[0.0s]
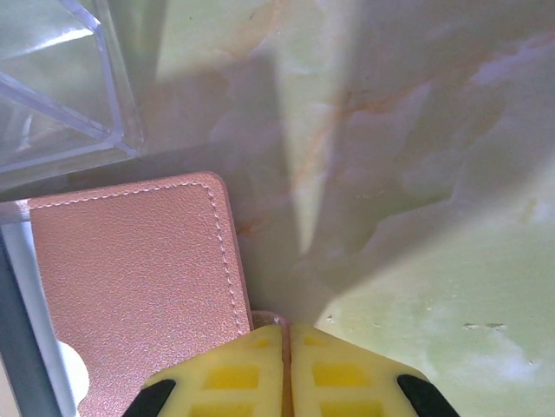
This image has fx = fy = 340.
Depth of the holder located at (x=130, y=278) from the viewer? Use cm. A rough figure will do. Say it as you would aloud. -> Nine centimetres.
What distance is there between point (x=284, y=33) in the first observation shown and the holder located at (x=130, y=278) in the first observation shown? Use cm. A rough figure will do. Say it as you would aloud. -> Eight centimetres.
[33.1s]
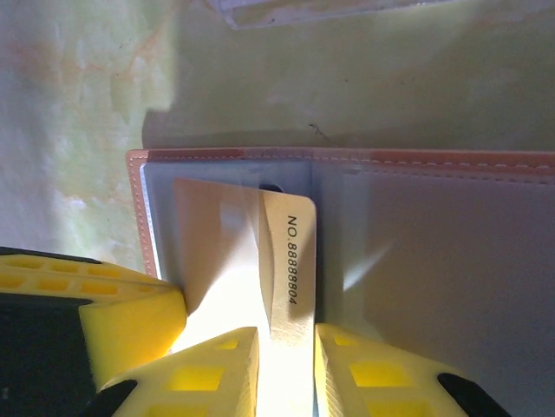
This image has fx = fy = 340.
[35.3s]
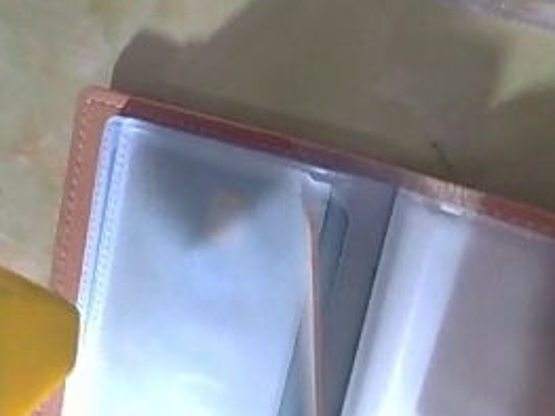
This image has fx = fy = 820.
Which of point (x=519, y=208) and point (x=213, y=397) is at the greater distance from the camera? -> Point (x=213, y=397).
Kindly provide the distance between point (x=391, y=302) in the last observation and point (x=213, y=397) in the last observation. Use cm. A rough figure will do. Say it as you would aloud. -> Four centimetres.
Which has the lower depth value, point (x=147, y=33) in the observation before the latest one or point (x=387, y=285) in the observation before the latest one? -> Point (x=387, y=285) in the observation before the latest one.
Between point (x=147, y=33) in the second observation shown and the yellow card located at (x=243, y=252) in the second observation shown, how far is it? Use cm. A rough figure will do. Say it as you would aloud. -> Nine centimetres.
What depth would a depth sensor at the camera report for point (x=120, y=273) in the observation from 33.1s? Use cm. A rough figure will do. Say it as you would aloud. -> Twelve centimetres.
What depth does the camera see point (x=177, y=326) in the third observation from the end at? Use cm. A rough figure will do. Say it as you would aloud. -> Nine centimetres.
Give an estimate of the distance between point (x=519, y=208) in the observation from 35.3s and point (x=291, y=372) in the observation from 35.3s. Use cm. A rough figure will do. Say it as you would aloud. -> Five centimetres.
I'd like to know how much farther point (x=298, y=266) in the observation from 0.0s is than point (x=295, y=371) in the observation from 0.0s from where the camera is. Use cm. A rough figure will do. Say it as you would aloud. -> Three centimetres.
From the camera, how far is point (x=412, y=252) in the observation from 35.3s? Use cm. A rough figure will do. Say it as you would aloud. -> Fifteen centimetres.
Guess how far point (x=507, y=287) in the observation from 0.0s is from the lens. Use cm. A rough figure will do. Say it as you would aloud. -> Nine centimetres.
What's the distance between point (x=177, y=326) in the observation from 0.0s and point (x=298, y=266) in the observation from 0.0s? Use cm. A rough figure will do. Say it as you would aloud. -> Four centimetres.
